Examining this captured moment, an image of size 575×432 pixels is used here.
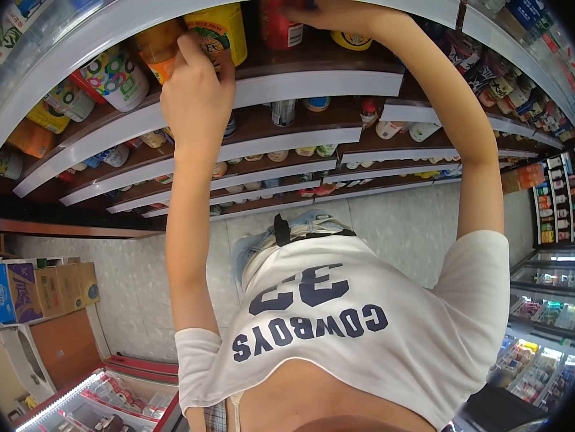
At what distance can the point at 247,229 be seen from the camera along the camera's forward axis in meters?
1.473

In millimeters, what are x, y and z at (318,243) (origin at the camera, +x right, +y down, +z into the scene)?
(53, 48, 378)

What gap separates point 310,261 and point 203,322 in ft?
0.608

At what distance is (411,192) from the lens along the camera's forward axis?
1.522 metres

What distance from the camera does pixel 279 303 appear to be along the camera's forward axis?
251 millimetres

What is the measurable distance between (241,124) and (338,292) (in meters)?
0.375

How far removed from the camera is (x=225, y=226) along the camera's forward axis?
1.436m

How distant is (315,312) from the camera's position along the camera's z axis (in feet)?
0.744

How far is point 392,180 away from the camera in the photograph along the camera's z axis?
135.9 cm

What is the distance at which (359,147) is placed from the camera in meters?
0.700

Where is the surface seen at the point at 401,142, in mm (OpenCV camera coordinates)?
(418, -267, 704)

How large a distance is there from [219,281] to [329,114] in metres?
1.359

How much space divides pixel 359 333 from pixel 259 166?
61.3 cm

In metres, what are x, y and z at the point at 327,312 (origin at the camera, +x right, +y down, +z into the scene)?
(0.043, 0.104, 0.221)

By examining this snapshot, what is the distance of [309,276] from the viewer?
0.297 meters

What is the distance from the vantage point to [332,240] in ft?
1.249

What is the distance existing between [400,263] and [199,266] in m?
1.555

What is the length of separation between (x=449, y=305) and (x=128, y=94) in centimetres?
43.5
